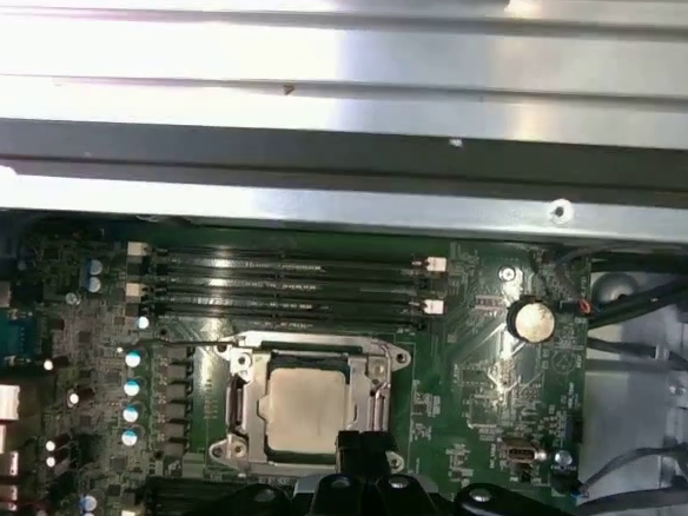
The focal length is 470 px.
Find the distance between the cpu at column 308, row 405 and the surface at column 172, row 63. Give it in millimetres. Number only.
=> 200
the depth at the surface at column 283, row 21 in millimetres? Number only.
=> 257
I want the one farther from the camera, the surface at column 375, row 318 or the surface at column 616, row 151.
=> surface at column 375, row 318
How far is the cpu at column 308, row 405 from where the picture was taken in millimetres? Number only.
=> 237
